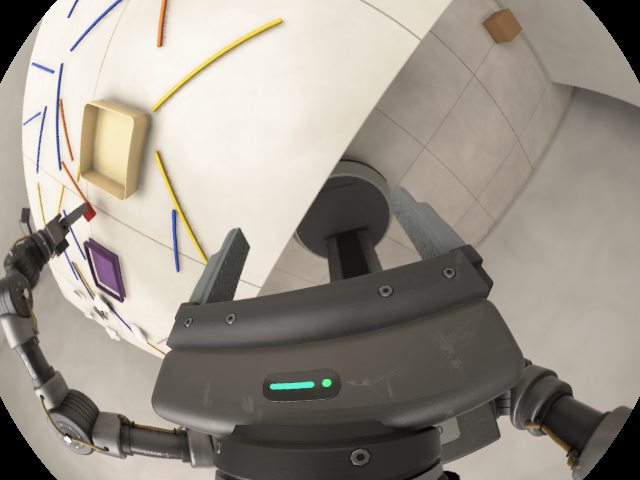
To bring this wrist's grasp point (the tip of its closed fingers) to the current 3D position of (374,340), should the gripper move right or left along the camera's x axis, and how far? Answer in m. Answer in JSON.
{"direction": "right", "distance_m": 0.017}

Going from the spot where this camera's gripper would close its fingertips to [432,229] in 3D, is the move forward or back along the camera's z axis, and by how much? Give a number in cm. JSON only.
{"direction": "back", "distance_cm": 5.9}

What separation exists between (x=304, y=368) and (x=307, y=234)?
99.7cm

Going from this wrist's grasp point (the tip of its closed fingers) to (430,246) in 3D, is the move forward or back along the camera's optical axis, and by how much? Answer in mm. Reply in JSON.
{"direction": "back", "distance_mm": 62}

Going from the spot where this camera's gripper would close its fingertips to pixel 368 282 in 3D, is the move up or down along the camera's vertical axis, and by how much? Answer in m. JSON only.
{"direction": "down", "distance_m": 0.028}

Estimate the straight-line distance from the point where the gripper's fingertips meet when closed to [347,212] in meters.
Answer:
0.845

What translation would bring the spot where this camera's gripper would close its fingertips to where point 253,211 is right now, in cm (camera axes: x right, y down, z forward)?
(-11.8, -3.7, 22.6)

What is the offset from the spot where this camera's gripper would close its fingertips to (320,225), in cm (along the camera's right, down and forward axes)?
(0.6, -5.3, 86.1)

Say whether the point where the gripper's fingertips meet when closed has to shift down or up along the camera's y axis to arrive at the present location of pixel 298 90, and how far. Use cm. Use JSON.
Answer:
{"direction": "up", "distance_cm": 20.7}

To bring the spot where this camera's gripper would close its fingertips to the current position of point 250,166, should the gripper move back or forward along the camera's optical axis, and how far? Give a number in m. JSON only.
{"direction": "forward", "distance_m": 0.178}

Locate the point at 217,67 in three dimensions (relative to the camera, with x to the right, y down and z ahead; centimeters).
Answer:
(-15.8, -26.6, 22.8)

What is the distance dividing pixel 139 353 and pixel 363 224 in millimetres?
2258

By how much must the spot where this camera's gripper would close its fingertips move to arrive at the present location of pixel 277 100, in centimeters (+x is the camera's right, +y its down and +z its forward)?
(-6.1, -19.5, 12.0)

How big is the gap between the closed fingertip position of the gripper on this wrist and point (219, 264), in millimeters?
72

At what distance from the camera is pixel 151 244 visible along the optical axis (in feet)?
1.338

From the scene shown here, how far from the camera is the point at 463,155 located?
1.052 m

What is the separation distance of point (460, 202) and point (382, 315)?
5.068 ft

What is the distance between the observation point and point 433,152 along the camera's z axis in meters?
1.052

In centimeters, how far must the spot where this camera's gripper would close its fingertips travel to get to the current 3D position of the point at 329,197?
80.1

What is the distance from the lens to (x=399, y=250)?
4.760 feet
